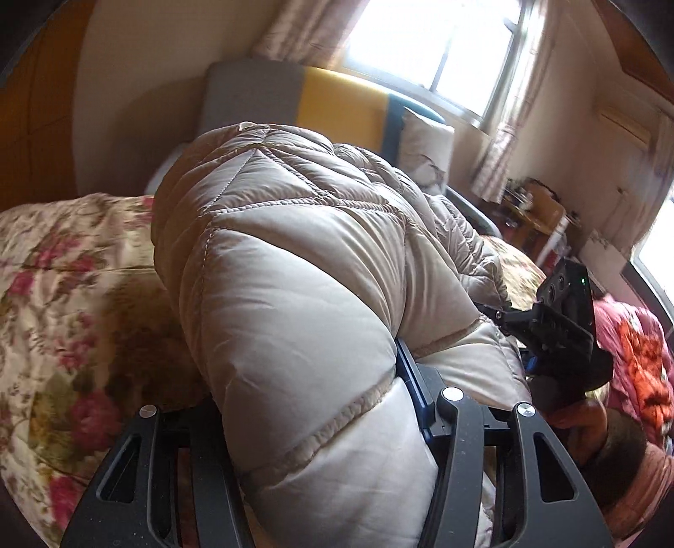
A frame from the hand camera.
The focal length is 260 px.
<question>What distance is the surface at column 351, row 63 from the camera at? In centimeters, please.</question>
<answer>97.8 cm.</answer>
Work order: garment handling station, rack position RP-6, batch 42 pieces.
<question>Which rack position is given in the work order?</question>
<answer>The work order gives rack position RP-6.</answer>
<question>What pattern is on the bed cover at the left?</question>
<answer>A floral pattern</answer>
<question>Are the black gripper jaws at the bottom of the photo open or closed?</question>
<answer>Open</answer>
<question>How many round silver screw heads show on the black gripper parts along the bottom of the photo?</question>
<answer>Three</answer>
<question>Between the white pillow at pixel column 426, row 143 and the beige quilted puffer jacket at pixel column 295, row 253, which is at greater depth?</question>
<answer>The white pillow.</answer>
